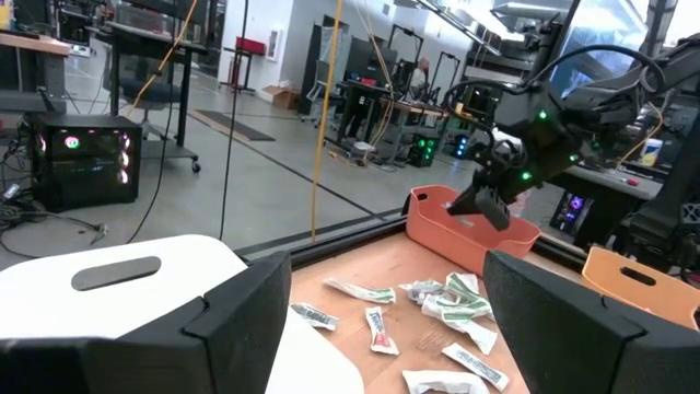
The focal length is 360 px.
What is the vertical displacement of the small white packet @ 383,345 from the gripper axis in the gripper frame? 187 millimeters down
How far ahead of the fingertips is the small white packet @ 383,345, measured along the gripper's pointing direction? 171 millimeters
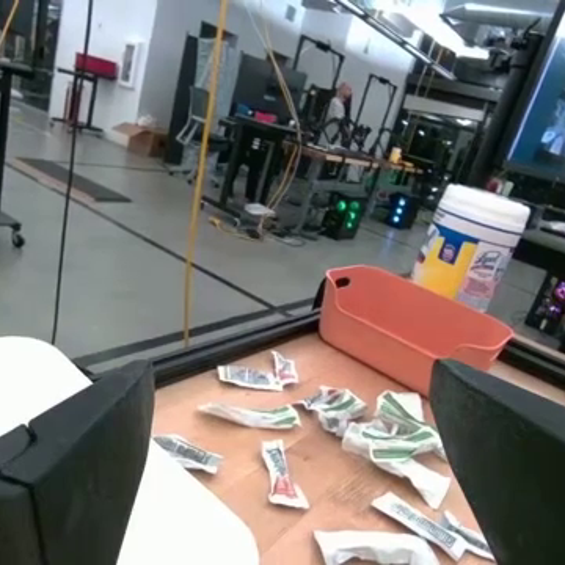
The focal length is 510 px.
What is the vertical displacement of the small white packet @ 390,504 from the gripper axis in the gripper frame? 204 millimeters down
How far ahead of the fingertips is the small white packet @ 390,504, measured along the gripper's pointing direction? 181 millimeters
